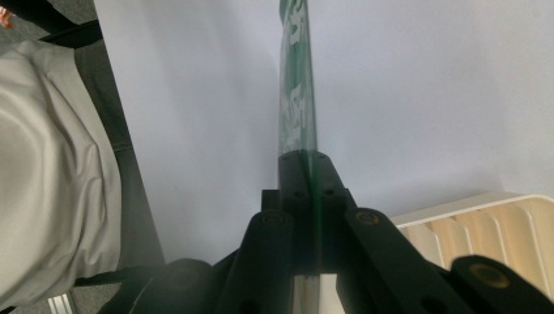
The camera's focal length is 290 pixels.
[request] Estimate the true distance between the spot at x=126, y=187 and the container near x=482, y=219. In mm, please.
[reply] 456 millimetres
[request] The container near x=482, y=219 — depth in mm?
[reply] 247 millimetres
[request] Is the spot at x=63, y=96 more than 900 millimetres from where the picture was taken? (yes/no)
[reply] no
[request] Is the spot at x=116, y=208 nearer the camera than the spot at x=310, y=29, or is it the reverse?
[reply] the spot at x=310, y=29
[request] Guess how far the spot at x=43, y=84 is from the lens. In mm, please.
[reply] 411 millimetres
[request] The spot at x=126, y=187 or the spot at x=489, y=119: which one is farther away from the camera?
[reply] the spot at x=126, y=187
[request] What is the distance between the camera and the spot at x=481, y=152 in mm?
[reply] 285 millimetres
